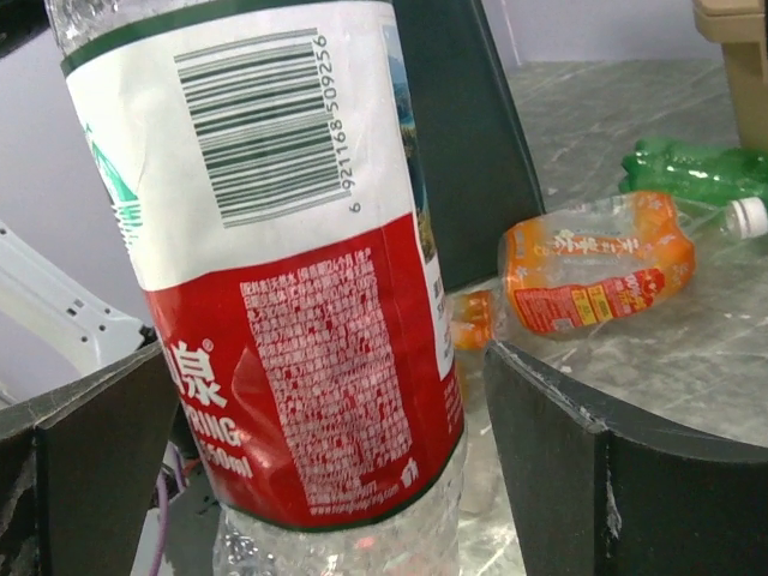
- Would the gripper's fingertips pass the green bottle at x=709, y=174 on a forward move of 13cm?
= nope
- Assuming the gripper stays put, which way should the white cap at x=745, y=210 be moved to align with it? Answer left or right.
= left
- Sideways direction to move the gripper away from the green bottle at x=709, y=174?
= left
